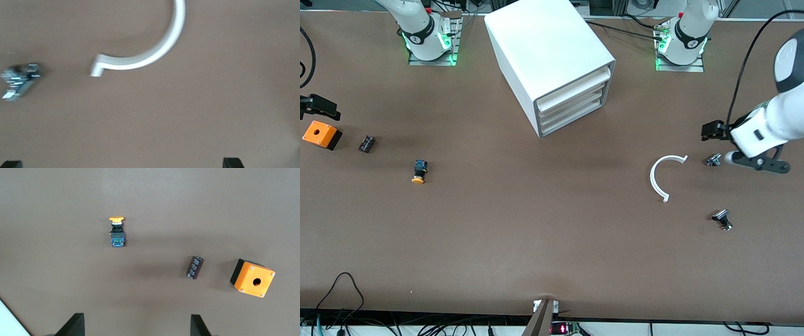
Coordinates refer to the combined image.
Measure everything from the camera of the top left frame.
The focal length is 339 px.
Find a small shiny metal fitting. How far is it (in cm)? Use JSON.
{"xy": [21, 80], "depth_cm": 45.7}
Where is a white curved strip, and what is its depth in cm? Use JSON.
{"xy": [179, 10], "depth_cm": 44.7}
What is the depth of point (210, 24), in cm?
47.4
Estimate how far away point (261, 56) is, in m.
0.50
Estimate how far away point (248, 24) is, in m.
0.48
